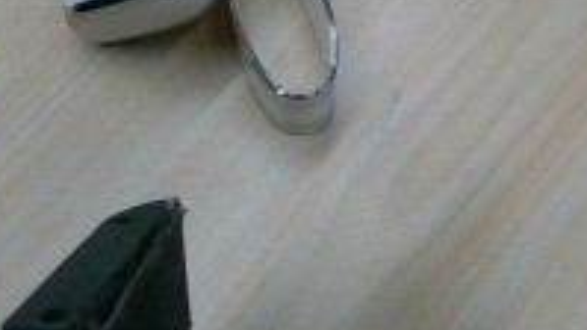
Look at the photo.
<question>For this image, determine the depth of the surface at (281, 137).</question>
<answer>approximately 14.5 cm</answer>
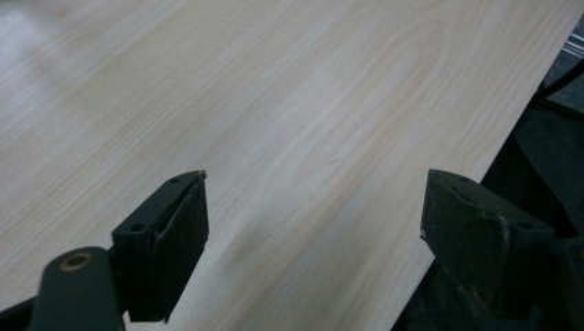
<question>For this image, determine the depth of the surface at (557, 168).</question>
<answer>approximately 22.2 cm</answer>
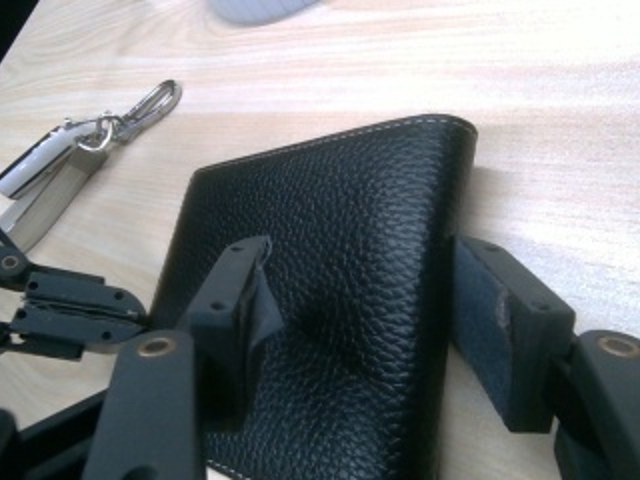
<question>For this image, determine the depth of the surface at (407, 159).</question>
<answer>approximately 10.0 cm</answer>
